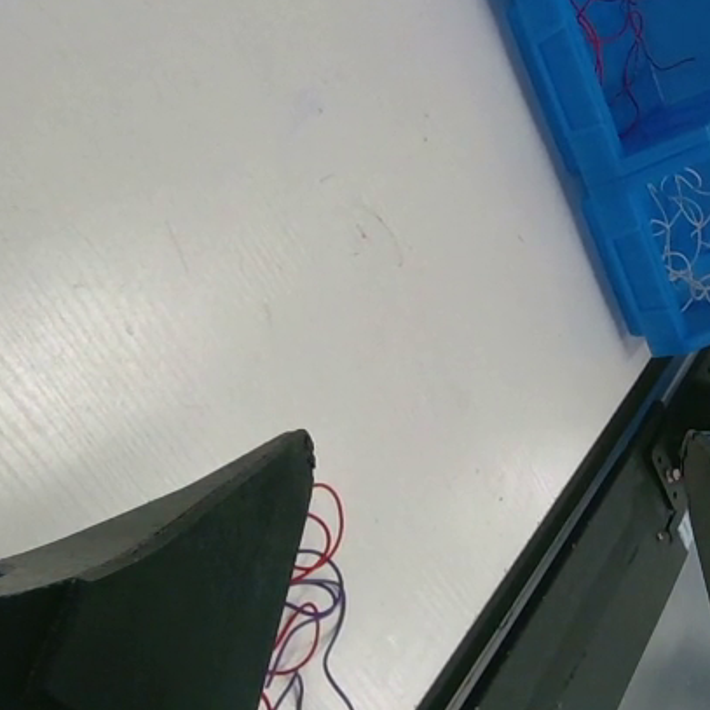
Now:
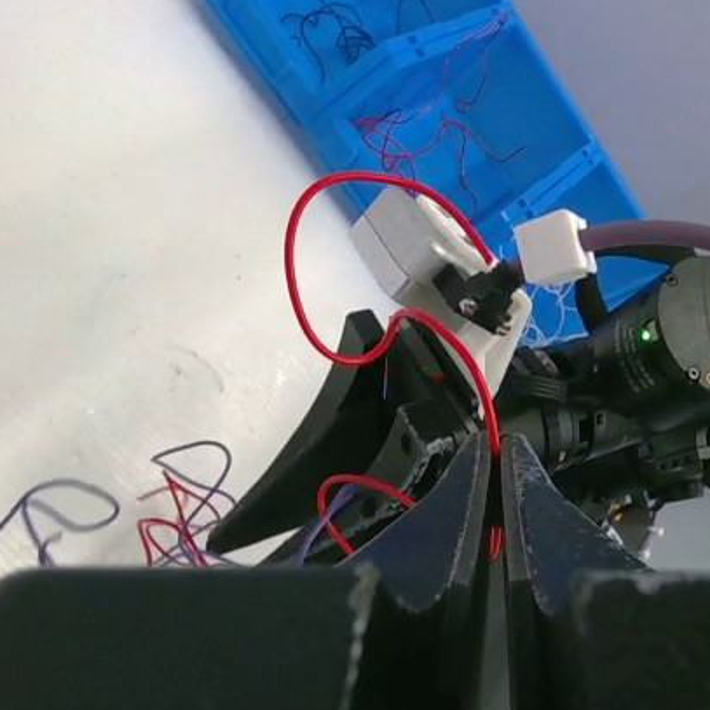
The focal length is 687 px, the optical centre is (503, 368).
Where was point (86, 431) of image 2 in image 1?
[274, 285]
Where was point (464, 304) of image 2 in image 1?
moved
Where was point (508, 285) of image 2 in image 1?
moved
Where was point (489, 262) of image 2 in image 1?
moved
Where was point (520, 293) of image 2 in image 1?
moved
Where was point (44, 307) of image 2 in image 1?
[243, 130]
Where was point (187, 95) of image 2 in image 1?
out of view
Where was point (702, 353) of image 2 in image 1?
moved
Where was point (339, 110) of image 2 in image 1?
out of view
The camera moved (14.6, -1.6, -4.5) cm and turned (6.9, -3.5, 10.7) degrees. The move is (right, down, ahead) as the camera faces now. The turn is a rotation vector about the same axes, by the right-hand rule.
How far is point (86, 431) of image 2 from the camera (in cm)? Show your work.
Match in image 1: (274, 285)
Lens distortion: small
Corrected for the turn = (274, 285) rotated by (-6.9, 3.5, -10.7) degrees = (317, 407)
Shift in x = 317 - 86 = 231 px
Pixels from centre = 317 - 503 = -186 px
Depth = (focal length * move right - pixels from centre * move ahead) / shift = (687 * 14.6 - (-186) * (-4.5)) / 231 = (10030.2 - 837) / 231 = 9193.2 / 231 = 39.8 cm
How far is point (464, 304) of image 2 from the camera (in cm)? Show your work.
Match in image 1: it moved, so can't triangulate
Estimated depth ~ 22.1 cm
